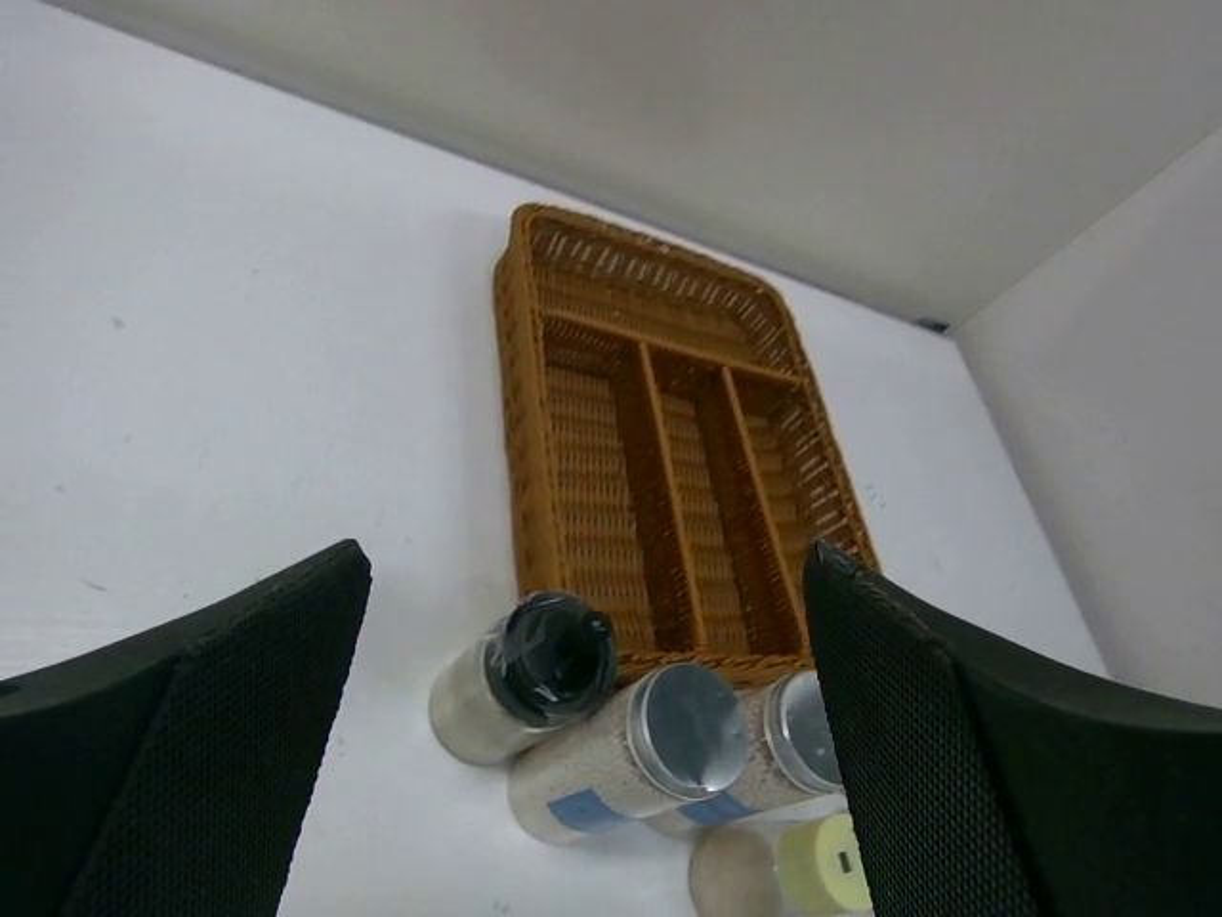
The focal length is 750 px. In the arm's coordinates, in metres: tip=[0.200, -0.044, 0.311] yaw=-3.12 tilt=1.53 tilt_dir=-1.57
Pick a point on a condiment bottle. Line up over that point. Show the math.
Condiment bottle: pixel (537, 673)
Spot straight below the gripper: (295, 819)
Offset right in the picture ≈ 0.076 m
Offset up in the picture ≈ 0.053 m
Picture right, in the arm's axes = (cos(yaw), sin(yaw)) = (cos(-3.12), sin(-3.12)) = (-1.000, -0.022)
Picture up, in the arm's axes = (-sin(yaw), cos(yaw)) = (0.022, -1.000)
Move = offset right × picture right + offset up × picture up = 0.076 × (-1.000, -0.022) + 0.053 × (0.022, -1.000) = (-0.075, -0.055) m
New position = tip + move = (0.200, -0.044) + (-0.075, -0.055) = (0.125, -0.099) m
Distance to move = √((-0.075)² + (-0.055)²) = 0.093 m
Lined up before the move (within 0.02 m)? 0.093 ≥ 0.02, so no
